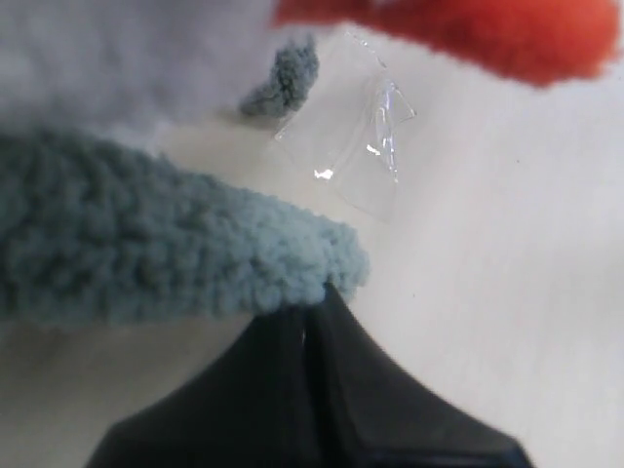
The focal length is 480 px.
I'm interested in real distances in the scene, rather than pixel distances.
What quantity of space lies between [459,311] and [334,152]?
89 millimetres

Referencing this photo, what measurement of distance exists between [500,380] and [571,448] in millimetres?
44

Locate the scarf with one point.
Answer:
[145, 244]

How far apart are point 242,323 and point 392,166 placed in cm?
11.1

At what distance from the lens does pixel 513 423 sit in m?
0.199

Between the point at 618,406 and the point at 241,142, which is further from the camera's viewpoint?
the point at 618,406

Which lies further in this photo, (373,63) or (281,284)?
(373,63)

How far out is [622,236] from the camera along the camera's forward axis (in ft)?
1.006

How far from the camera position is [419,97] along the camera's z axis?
26.6 cm

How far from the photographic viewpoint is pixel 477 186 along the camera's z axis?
0.256 metres

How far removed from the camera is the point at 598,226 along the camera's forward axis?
0.975 feet

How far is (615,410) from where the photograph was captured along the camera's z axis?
233mm

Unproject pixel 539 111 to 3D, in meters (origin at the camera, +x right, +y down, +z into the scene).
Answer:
(0.154, -0.068, 0.324)

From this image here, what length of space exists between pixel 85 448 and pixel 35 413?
1.6 centimetres

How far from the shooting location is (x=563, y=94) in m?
0.353

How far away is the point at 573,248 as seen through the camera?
275 mm

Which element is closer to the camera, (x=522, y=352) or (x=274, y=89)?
(x=274, y=89)

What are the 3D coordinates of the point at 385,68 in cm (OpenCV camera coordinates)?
(4.1, -7.8, 26.2)
